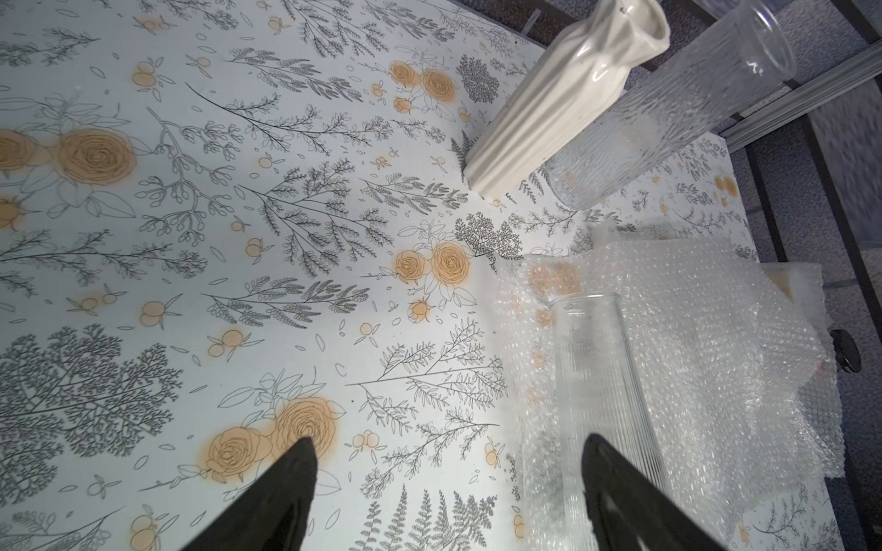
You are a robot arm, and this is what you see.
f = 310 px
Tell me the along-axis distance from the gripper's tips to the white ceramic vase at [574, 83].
0.174 meters

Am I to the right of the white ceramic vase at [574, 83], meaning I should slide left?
No

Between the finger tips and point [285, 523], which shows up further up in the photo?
The finger tips

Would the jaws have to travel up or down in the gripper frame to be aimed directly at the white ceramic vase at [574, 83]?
Up

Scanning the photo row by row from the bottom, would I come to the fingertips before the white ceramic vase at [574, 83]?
Yes

